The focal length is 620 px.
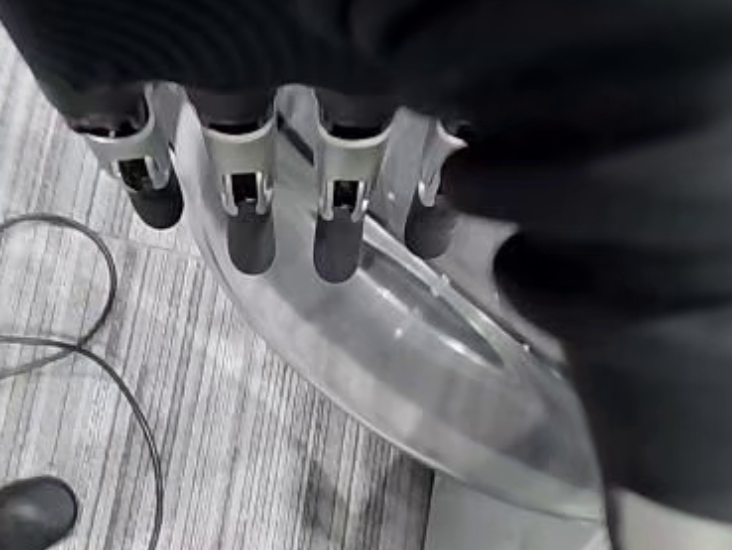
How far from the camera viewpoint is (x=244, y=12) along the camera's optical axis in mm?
73

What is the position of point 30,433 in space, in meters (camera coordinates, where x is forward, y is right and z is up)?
(0.491, -0.283, -0.133)

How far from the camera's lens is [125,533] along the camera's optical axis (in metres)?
0.498

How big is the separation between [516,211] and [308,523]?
54.6 cm

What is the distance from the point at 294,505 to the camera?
0.555 meters

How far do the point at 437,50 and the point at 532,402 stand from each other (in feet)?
0.776

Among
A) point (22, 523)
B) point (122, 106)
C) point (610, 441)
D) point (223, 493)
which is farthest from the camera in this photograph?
point (223, 493)

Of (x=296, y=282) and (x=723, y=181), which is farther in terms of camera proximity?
(x=296, y=282)

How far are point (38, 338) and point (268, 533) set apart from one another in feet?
0.882

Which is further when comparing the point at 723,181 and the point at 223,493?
the point at 223,493

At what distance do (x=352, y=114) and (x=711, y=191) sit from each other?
0.233 ft

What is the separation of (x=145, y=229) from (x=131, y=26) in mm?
524

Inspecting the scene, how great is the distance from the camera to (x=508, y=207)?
0.229 ft

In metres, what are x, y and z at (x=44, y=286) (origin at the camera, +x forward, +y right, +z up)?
(0.525, -0.281, -0.010)

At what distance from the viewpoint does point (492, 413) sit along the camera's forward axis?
272 millimetres

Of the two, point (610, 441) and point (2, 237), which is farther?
point (2, 237)

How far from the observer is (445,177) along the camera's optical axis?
0.081 meters

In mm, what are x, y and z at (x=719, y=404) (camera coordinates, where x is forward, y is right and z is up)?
(62, 34, -13)

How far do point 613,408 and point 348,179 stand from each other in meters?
0.087

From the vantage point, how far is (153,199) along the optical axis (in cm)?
16.4

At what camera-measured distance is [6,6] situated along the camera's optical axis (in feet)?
0.255

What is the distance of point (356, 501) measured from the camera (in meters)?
0.577

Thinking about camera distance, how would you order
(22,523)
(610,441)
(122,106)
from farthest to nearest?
(22,523) > (122,106) > (610,441)
